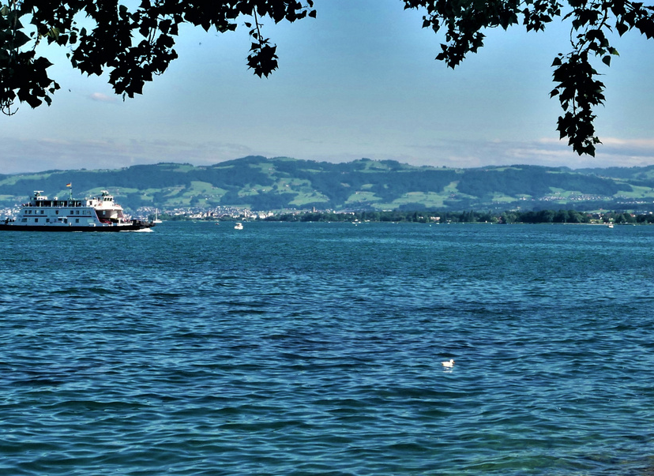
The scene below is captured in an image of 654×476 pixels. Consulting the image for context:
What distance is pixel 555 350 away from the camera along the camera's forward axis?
30.5 meters

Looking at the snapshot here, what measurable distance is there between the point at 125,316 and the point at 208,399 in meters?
21.0

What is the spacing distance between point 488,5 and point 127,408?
13.8 meters

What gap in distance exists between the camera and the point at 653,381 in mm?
24535

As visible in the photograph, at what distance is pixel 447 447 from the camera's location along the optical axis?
1716 centimetres

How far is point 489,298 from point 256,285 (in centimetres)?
1788

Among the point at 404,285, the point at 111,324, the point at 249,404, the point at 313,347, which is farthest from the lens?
the point at 404,285

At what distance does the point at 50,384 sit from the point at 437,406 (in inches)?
393

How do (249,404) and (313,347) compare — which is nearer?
(249,404)

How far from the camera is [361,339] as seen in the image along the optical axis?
110 ft

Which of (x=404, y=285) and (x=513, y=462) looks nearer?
(x=513, y=462)

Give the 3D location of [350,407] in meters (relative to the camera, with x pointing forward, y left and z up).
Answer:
(20.65, -0.54, -3.86)

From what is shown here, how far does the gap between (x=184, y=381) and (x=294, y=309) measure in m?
20.7

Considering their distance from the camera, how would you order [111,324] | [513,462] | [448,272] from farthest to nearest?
1. [448,272]
2. [111,324]
3. [513,462]

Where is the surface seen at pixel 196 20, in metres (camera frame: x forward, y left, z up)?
(8.98, 1.31, 2.18)

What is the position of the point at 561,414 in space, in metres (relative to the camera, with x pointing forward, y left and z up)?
(20.00, -5.22, -3.93)

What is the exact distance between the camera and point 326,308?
45434 mm

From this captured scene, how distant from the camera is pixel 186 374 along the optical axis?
82.3 ft

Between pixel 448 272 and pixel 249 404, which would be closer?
pixel 249 404

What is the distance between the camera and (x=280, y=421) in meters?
19.2

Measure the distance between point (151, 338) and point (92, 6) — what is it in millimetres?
26029

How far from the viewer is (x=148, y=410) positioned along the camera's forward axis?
20.3m

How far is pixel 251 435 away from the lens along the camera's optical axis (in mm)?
17992
